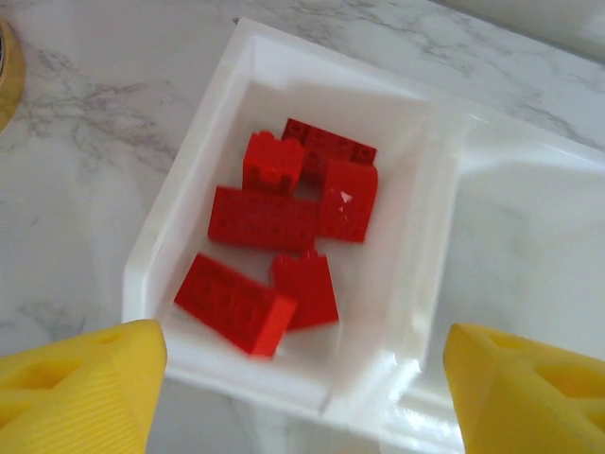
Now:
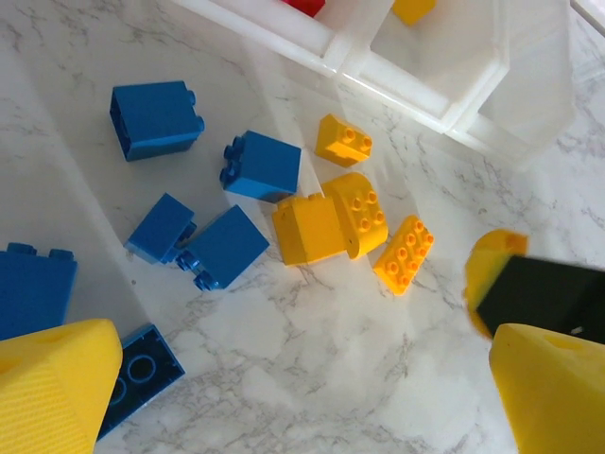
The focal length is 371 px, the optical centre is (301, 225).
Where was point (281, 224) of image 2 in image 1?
out of view
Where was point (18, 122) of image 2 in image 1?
out of view
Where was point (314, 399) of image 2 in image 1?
out of view
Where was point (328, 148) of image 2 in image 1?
out of view
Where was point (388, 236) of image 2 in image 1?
out of view
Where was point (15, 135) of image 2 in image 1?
out of view
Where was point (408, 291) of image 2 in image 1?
out of view
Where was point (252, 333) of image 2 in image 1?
out of view
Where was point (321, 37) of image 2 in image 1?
[315, 395]
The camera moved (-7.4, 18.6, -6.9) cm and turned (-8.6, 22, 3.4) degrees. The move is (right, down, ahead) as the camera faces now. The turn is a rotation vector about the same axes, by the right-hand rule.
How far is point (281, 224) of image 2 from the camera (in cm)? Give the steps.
Same point in image 1: out of view, so can't triangulate
Depth by eye ≈ 25.1 cm
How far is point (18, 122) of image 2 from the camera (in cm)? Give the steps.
Same point in image 1: out of view, so can't triangulate
Depth by eye ≈ 19.3 cm
